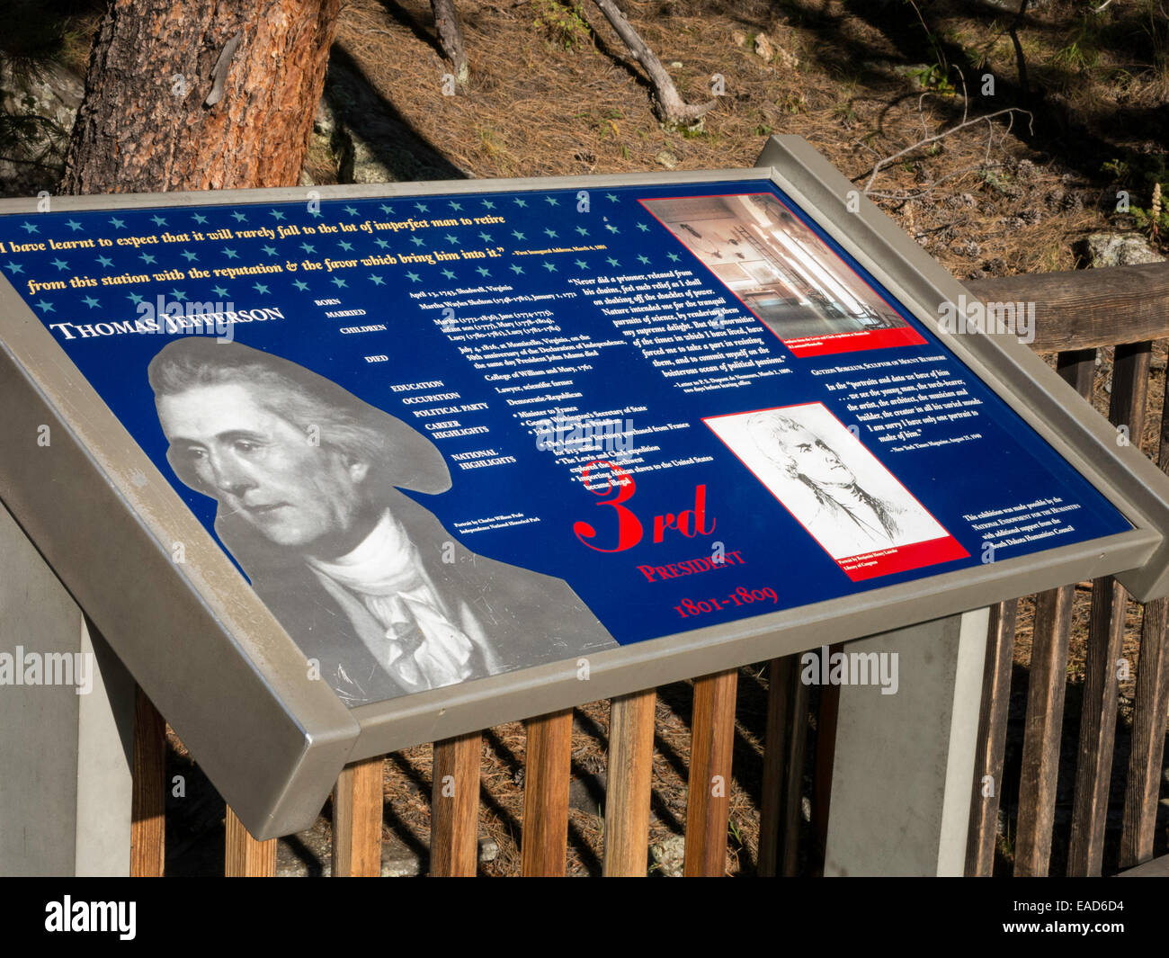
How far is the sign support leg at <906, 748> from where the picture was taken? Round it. 2.1 metres, roughly.
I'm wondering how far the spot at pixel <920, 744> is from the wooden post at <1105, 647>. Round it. About 0.4 metres, straight-line.
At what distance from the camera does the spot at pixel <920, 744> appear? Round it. Roughly 2.1 metres.
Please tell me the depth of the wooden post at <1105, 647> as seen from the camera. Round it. It's 2.4 metres away.
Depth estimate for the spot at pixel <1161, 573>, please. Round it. Roughly 2.0 metres from the viewpoint.
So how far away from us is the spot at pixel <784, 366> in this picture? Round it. It's roughly 1.9 metres from the lens.
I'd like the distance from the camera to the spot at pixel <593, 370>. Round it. About 1.8 metres.
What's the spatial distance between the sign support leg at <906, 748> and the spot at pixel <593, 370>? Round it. Roughly 0.6 metres.
